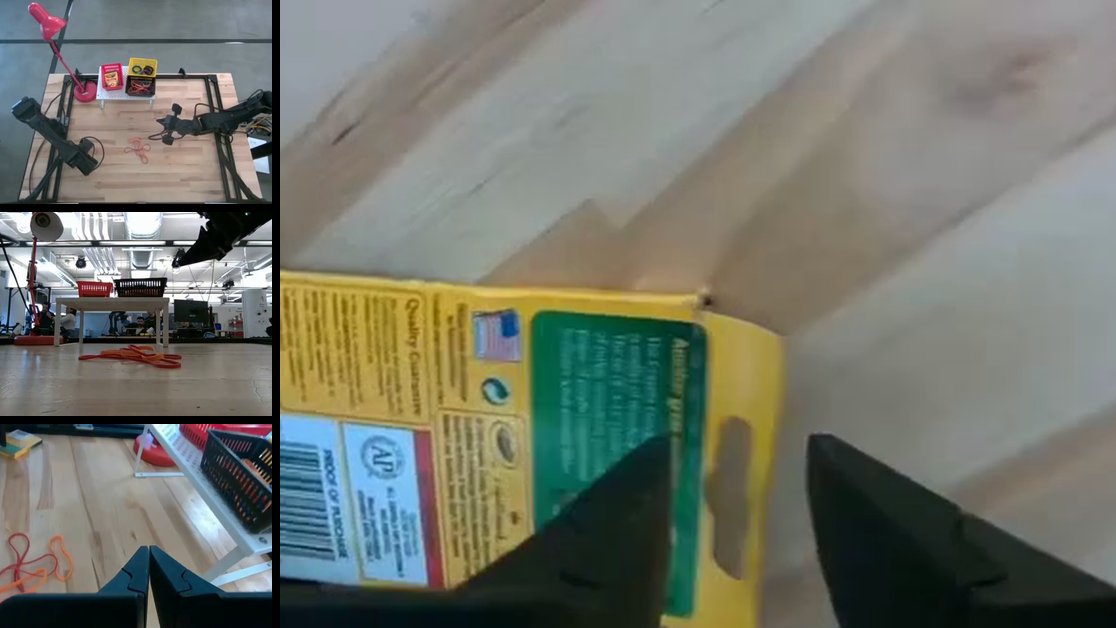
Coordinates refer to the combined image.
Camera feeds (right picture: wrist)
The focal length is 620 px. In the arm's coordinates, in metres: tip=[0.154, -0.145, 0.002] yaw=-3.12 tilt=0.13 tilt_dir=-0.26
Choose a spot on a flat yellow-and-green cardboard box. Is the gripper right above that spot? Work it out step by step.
Flat yellow-and-green cardboard box: at (482, 449)
Going straight down, the gripper lands at: (746, 429)
Offset right in the image ≈ -0.056 m
Offset up in the image ≈ -0.009 m
Image right, in the arm's axes = (cos(yaw), sin(yaw)) = (cos(-3.12), sin(-3.12)) = (-1.000, -0.022)
Image up, in the arm's axes = (-sin(yaw), cos(yaw)) = (0.022, -1.000)
Move = offset right * image right + offset up * image up = -0.056 * (-1.000, -0.022) + (-0.009) * (0.022, -1.000) = (0.056, 0.010) m
Goal = tip + move = (0.154, -0.145) + (0.056, 0.010) = (0.210, -0.135) m
Distance to move = sqrt(0.056^2 + 0.010^2) = 0.057 m
Lined up (within 0.02 m)? 0.057 >= 0.02, so no
